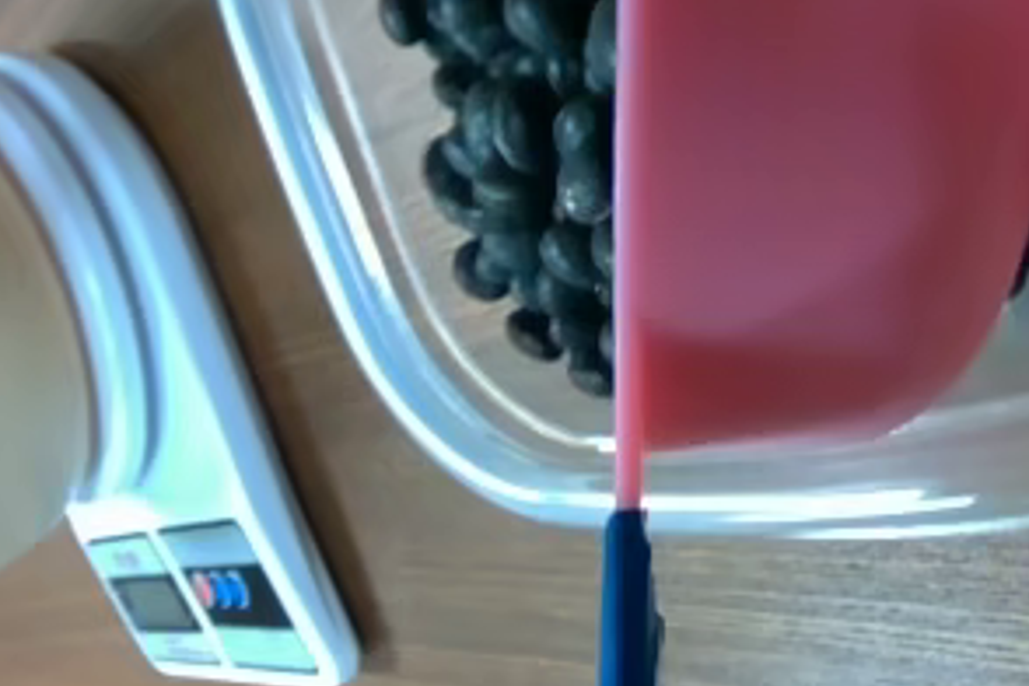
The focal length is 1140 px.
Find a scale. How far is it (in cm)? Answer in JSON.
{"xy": [187, 523], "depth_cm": 36.1}
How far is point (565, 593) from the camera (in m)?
0.28
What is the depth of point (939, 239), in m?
0.10
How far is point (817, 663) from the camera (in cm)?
22.9
